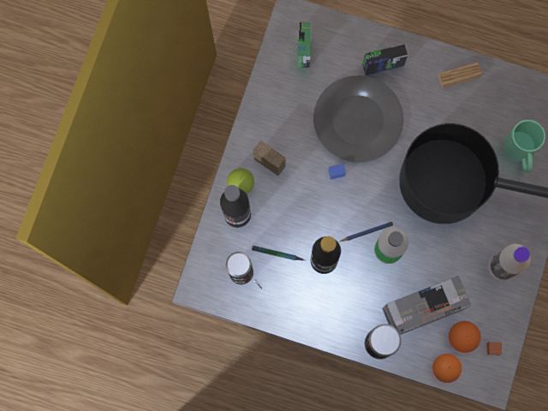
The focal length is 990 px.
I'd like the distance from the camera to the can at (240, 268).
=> 6.6 feet
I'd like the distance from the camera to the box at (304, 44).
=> 7.2 feet
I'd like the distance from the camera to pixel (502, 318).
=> 7.0 feet
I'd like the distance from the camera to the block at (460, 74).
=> 7.3 feet
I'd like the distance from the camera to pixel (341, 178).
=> 7.2 feet
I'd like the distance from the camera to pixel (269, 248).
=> 7.1 feet
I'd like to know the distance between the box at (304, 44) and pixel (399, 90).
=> 0.8 feet
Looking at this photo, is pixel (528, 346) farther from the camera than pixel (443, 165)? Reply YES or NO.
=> YES
